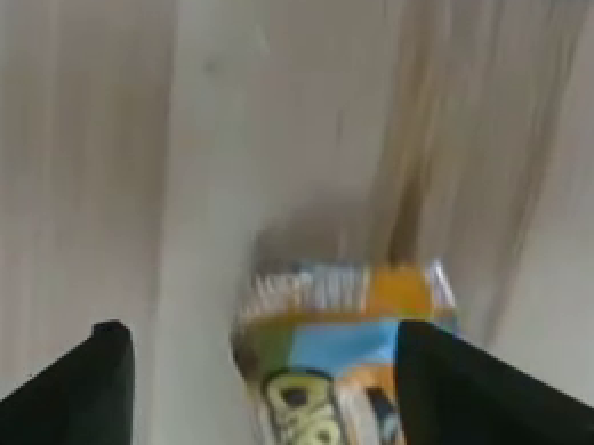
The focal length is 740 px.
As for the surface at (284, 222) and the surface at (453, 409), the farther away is the surface at (284, 222).
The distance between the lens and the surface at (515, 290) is 0.129 metres.
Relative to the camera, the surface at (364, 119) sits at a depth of 0.117 metres.
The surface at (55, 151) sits 0.117 metres from the camera.
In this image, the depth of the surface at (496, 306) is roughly 0.131 metres.
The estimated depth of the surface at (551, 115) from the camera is 0.117 metres.
